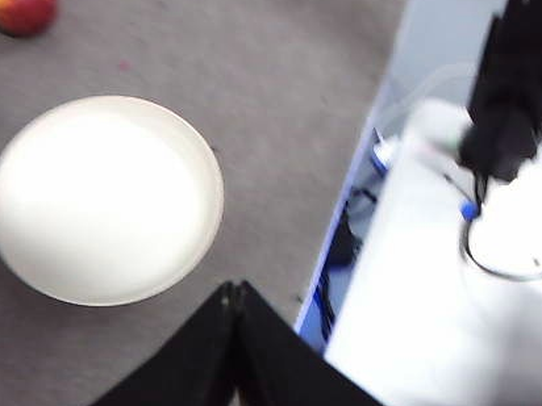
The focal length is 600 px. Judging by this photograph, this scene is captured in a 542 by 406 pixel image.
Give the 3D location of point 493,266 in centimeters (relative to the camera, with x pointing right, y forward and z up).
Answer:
(19.7, 54.7, -5.6)

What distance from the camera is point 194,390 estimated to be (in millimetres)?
85

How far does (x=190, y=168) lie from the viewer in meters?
0.551

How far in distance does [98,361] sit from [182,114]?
245 millimetres

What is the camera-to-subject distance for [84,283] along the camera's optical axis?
0.499m

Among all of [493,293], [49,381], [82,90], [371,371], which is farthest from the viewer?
[82,90]

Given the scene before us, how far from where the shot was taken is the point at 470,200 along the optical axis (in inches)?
22.46

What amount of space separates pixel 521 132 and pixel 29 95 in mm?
451

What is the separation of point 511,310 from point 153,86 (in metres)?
0.393

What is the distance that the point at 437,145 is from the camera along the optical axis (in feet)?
1.952

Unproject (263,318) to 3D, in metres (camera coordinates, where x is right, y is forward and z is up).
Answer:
(-0.001, 0.110, -0.021)

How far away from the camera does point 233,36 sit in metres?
0.630

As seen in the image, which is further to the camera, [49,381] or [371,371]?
[371,371]

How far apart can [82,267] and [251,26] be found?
12.30 inches

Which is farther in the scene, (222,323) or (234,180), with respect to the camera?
(234,180)

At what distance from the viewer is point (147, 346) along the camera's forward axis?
0.492m

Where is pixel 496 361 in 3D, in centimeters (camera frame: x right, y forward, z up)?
(18.6, 51.5, -13.1)

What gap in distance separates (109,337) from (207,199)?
0.477 ft

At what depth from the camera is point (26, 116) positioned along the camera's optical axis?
0.570m

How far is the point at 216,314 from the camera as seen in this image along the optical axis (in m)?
0.112

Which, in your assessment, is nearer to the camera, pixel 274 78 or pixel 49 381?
pixel 49 381

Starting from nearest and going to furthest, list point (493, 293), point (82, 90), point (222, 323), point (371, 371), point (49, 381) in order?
1. point (222, 323)
2. point (49, 381)
3. point (371, 371)
4. point (493, 293)
5. point (82, 90)

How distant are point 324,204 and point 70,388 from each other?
269 mm
